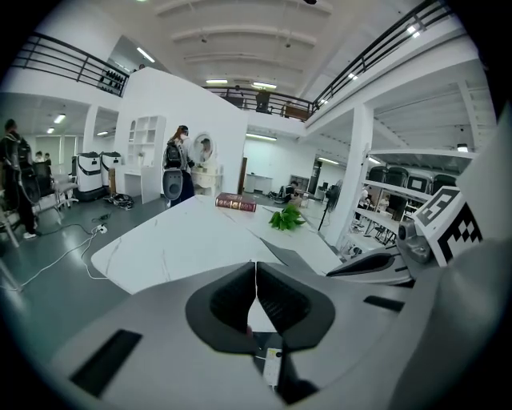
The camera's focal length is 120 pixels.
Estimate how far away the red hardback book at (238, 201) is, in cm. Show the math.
Physical size: about 21.6 cm
Edges: (216, 198), (255, 204)
Size in the image = sqrt((255 - 216)^2 + (204 - 198)^2) = 39 px
Depth = focal length * physical size / size in the image = 120 * 21.6 / 39 = 66.5 cm
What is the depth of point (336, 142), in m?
3.628
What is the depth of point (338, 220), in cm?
177.1
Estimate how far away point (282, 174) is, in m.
5.049
